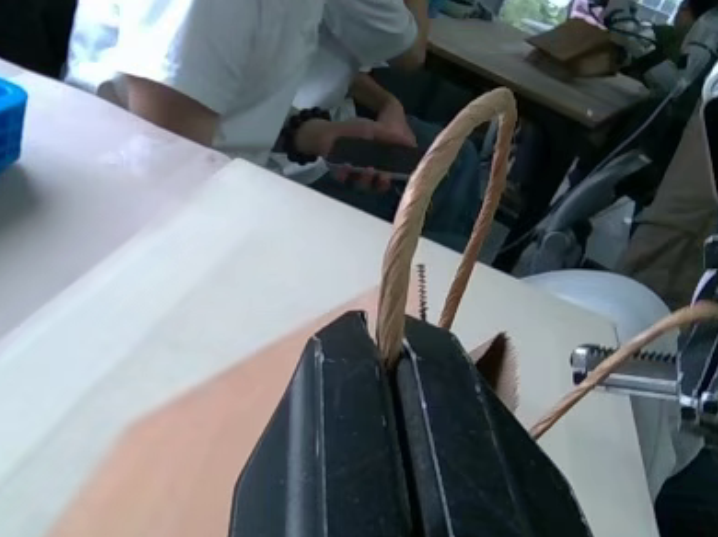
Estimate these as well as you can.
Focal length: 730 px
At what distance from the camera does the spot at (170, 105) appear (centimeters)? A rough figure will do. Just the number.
79
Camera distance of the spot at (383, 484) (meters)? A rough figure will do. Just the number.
0.06
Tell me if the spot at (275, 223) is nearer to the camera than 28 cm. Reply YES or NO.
NO
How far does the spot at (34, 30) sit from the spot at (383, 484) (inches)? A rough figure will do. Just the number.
38
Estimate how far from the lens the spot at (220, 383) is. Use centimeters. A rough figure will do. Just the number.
41
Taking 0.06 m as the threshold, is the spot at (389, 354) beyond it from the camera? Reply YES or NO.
YES
